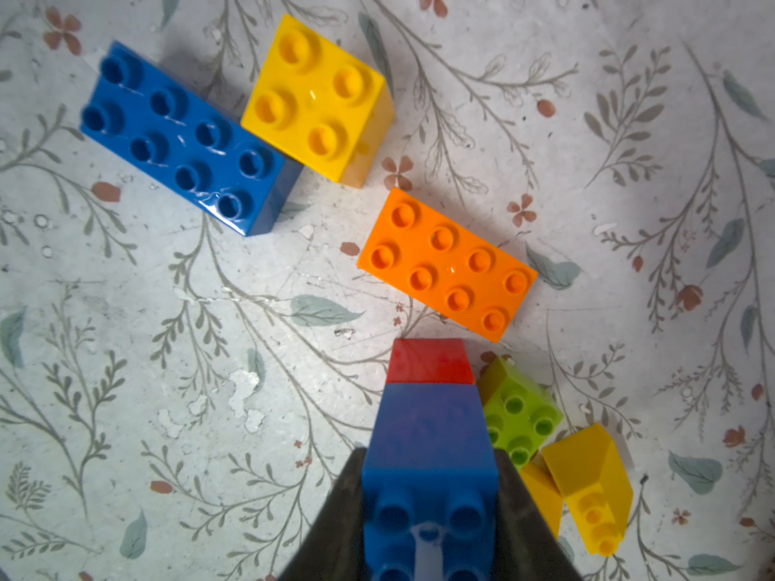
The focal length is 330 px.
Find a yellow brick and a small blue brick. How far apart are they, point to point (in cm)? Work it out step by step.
Yellow brick: at (321, 107), depth ≈ 9.5 cm
Small blue brick: at (144, 117), depth ≈ 11.3 cm
Gap across the image ≈ 6.8 cm
Depth gap = 11.3 − 9.5 = 1.8 cm
Straight-line distance = √(gap across the image² + depth gap²) = √(6.8² + 1.8²) = 7.0 cm
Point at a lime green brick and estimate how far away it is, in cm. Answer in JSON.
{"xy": [521, 412], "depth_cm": 13.3}
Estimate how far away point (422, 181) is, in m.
0.137
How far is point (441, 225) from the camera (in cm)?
12.2
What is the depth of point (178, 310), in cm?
14.4
